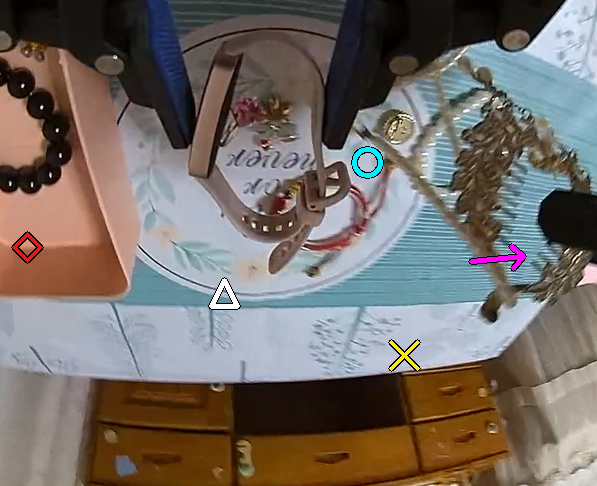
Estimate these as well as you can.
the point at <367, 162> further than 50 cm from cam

No.

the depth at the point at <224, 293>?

Approximately 29.0 cm.

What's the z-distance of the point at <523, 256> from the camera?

Approximately 31.3 cm.

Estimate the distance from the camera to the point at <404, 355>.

Approximately 40.9 cm.

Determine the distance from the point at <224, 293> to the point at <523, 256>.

Approximately 26.6 cm.

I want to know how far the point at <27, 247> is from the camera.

Approximately 22.4 cm.

